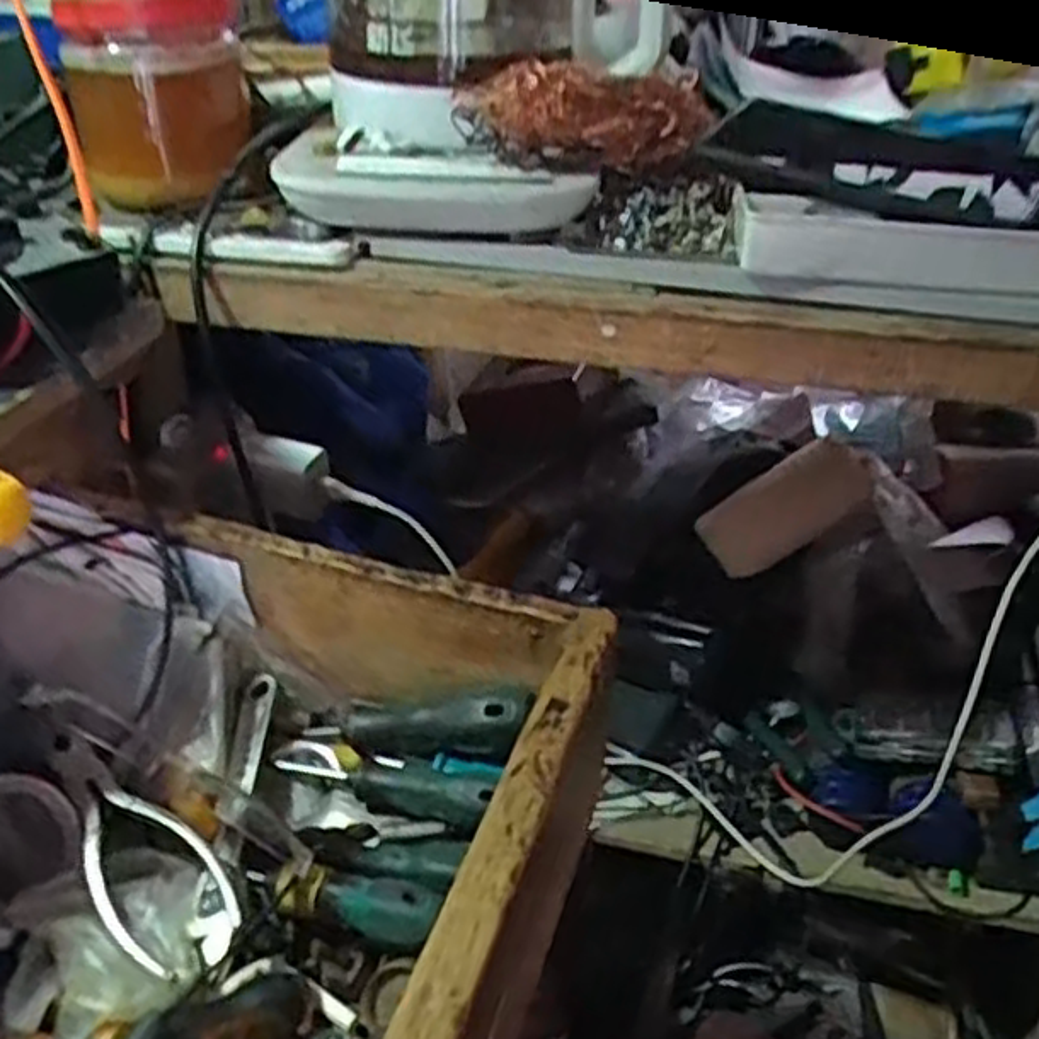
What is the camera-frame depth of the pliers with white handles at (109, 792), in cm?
42.8
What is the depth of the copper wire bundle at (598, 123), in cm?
51.6
